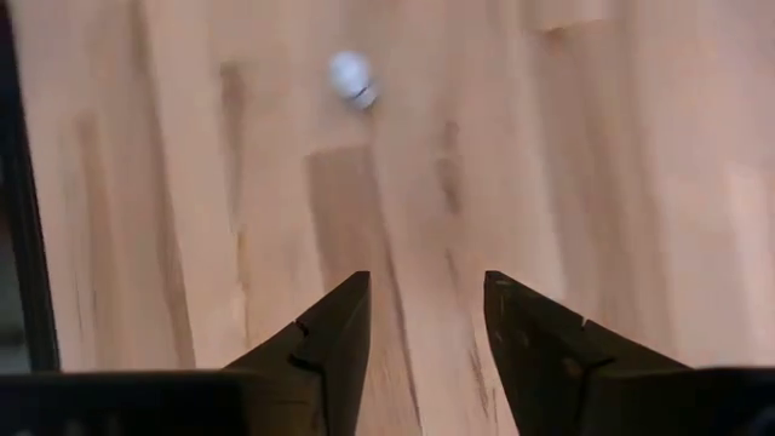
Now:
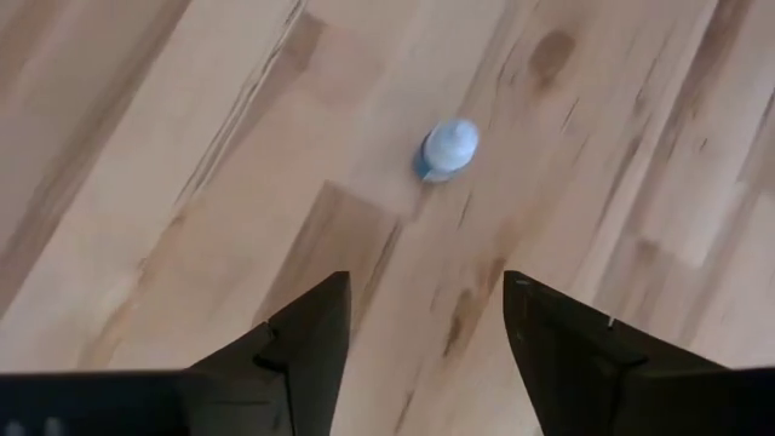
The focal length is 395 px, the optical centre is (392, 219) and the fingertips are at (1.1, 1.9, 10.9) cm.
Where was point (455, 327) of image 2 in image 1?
[449, 190]
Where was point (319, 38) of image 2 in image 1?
[240, 74]
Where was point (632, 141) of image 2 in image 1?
out of view
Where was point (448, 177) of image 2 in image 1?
[373, 97]
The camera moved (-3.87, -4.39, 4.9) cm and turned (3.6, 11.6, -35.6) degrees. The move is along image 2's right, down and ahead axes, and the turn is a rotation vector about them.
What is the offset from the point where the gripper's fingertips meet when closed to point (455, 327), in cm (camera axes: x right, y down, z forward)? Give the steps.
Same point in image 1: (449, 190)
Lens distortion: small
Without the rotation = (449, 190) rotated by (-3.6, -11.6, 35.6) degrees = (372, 228)
Shift in y = 228 - 327 = -99 px
Pixels from centre = 228 - 219 = 9 px
Depth = (focal length · move down - pixels from centre · move ahead) / shift = (395 · (-4.39) - 9 · 4.9) / (-99) = (-1734.05 - 44.1) / (-99) = -1778.15 / (-99) = 18.0 cm
Right of the camera = (x - centre x) · depth / focal length = (455 - 392) · 18.0 / 395 = 2.9 cm
Down from the camera = (y - centre y) · depth / focal length = (327 - 219) · 18.0 / 395 = 4.9 cm
From the fingertips = (right, down, depth) - fingertips = (2.9, 4.9, 18.0) - (1.1, 1.9, 10.9) = (1.8, 3.0, 7.1) cm
Between the fingers? no
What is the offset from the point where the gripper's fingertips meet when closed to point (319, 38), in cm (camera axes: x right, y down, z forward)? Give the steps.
Same point in image 1: (240, 74)
Lens distortion: small
Without the rotation = (240, 74) rotated by (-3.6, -11.6, 35.6) degrees = (267, 2)
Shift in x = 267 - 319 = -52 px
Pixels from centre = 267 - 392 = -125 px
Depth = (focal length · move right - pixels from centre · move ahead) / shift = (395 · (-3.87) - (-125) · 4.9) / (-52) = (-1528.65 - (-612.5)) / (-52) = -916.15 / (-52) = 17.6 cm
Right of the camera = (x - centre x) · depth / focal length = (319 - 392) · 17.6 / 395 = -3.3 cm
Down from the camera = (y - centre y) · depth / focal length = (38 - 219) · 17.6 / 395 = -8.1 cm
From the fingertips = (right, down, depth) - fingertips = (-3.3, -8.1, 17.6) - (1.1, 1.9, 10.9) = (-4.4, -10.0, 6.7) cm
Between the fingers? no
